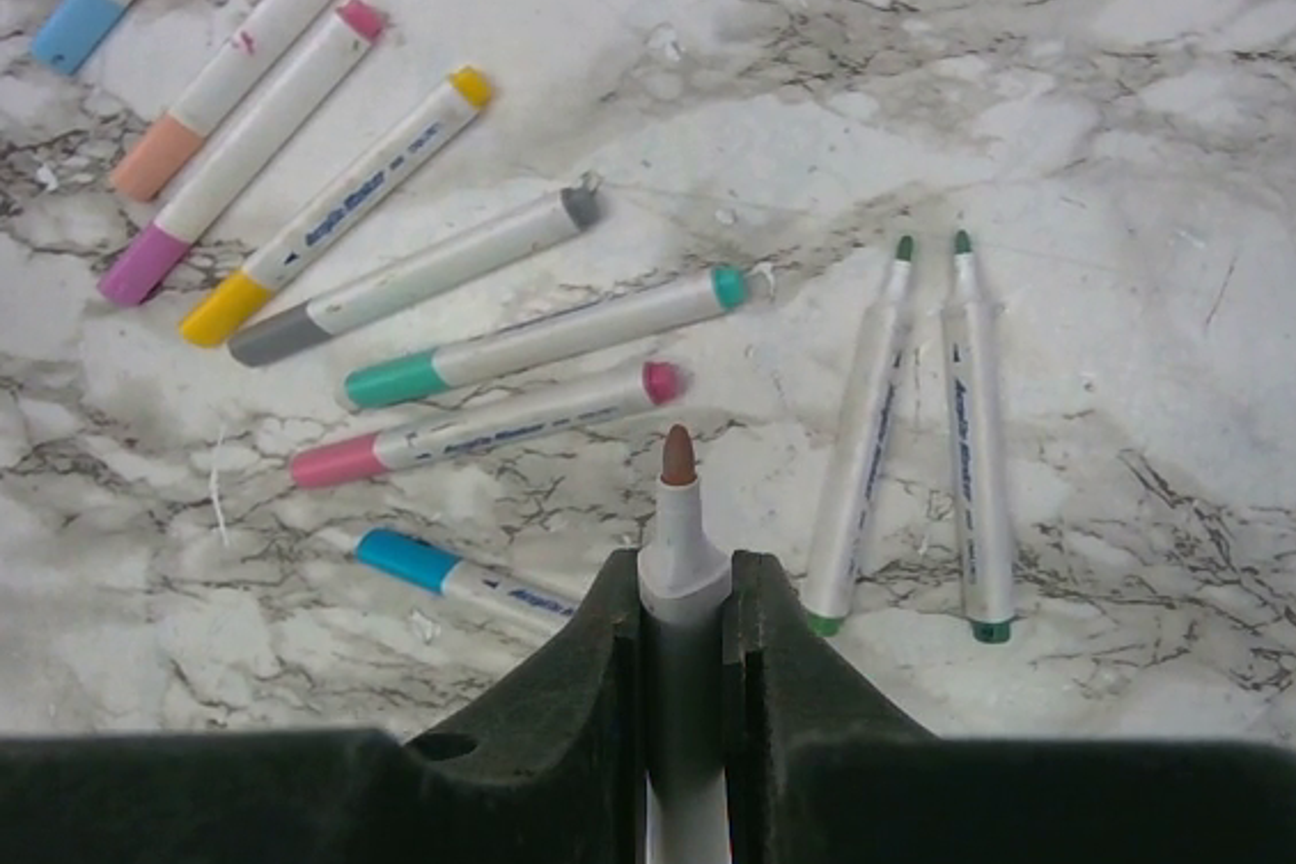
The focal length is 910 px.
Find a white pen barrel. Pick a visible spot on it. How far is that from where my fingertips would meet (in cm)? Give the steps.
Where the fingertips would meet: pixel (696, 569), depth ≈ 14.9 cm
White pen barrel: pixel (333, 51), depth ≈ 26.3 cm
Forward = object depth - fingertip depth = 26.3 - 14.9 = 11.4 cm
Right of the fingertips ≈ -11.2 cm
Down from the fingertips ≈ -13.8 cm
Straight-line distance = √(forward² + right² + down²) = √(11.4² + (-11.2)² + (-13.8)²) = 21.1 cm
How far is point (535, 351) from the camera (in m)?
0.262
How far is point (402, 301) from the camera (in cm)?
27.2
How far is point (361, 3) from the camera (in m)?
0.262
